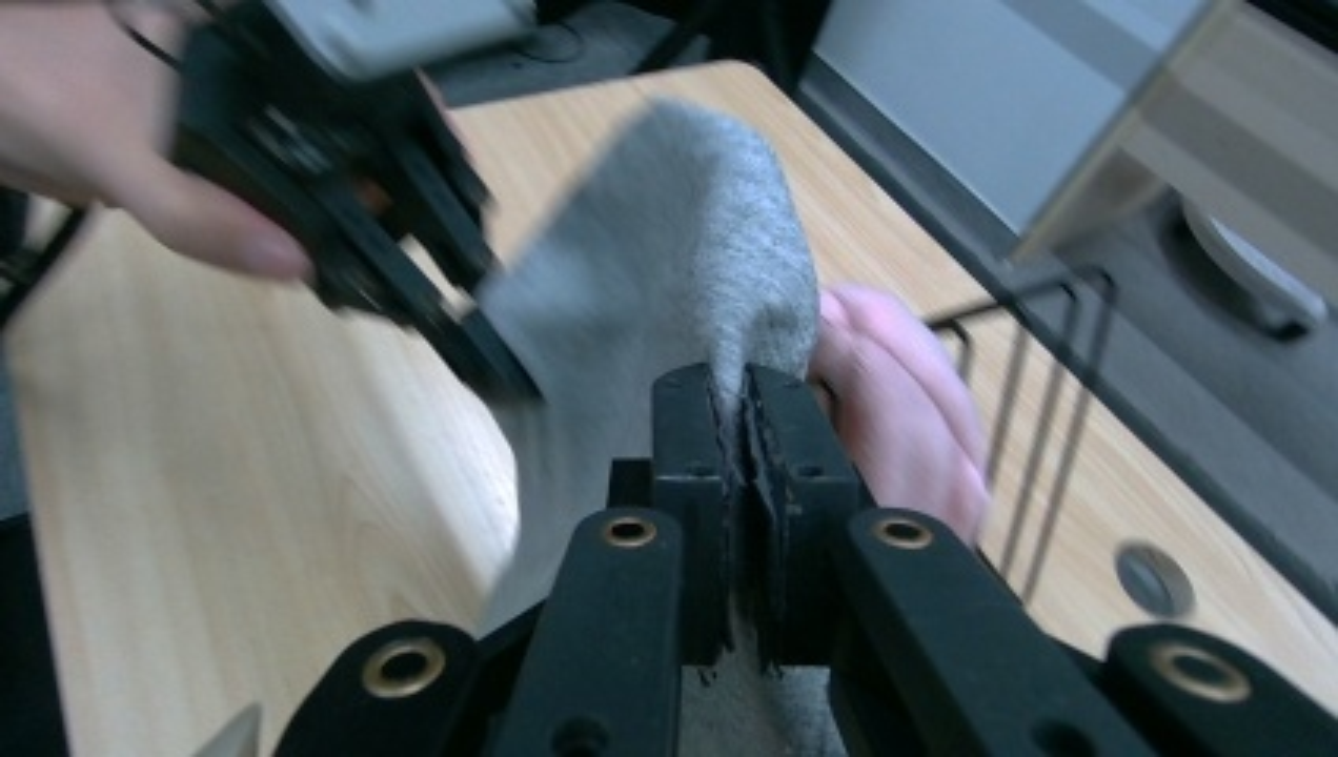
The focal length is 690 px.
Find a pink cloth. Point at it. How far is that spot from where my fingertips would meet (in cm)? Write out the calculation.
Where the fingertips would meet: pixel (721, 418), depth ~ 11.2 cm
Pink cloth: pixel (904, 408), depth ~ 21.8 cm
Forward = object depth - fingertip depth = 21.8 - 11.2 = 10.6 cm
Right of the fingertips ~ 6.6 cm
Down from the fingertips ~ 0.3 cm
Straight-line distance = sqrt(forward**2 + right**2 + down**2) = sqrt(10.6**2 + 6.6**2 + 0.3**2) = 12.5 cm
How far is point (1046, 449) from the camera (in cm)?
45.2
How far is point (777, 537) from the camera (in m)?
0.078
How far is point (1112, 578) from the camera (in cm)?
40.4
